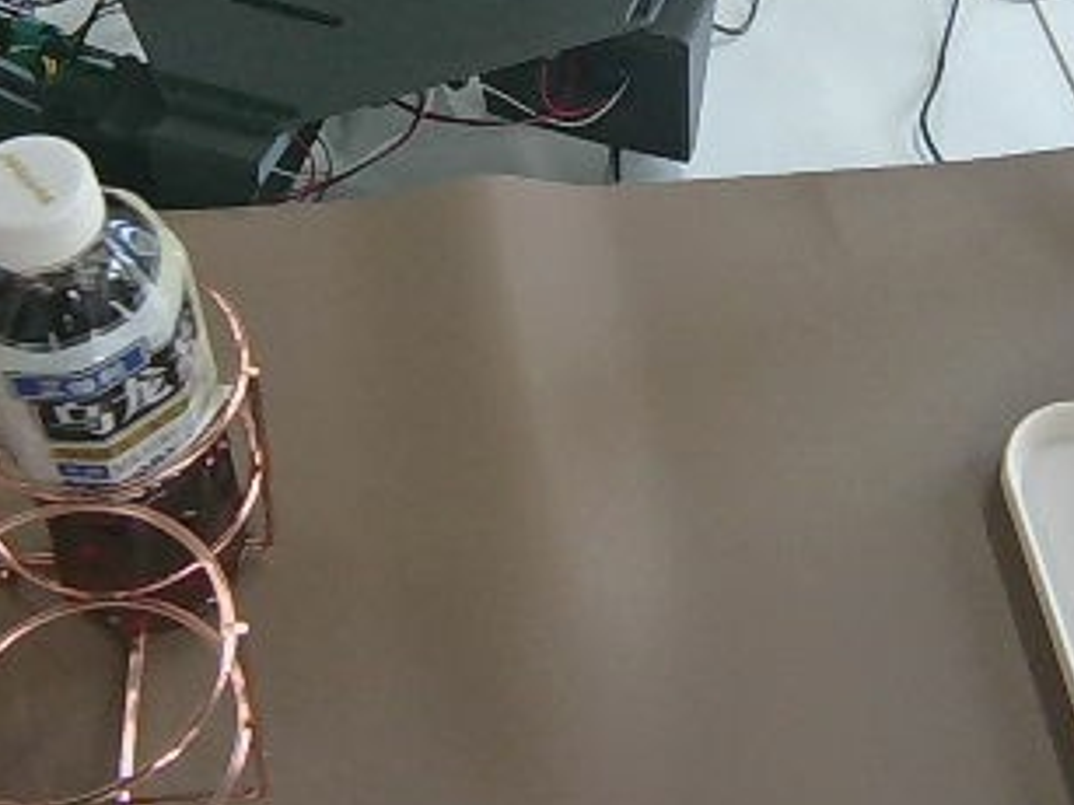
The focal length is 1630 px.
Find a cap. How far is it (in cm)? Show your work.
Location: (29, 190)
Edges: (4, 145), (62, 261)
Span in pixels = √((62 − 4)² + (261 − 145)²) = 130 px
Actual span ≈ 3.1 cm
Depth = focal length × actual span ÷ span in pixels = 1630 × 3.1 ÷ 130 = 38.9 cm
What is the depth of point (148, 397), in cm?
43.3
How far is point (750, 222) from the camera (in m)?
0.69
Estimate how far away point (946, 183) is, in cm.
71.1
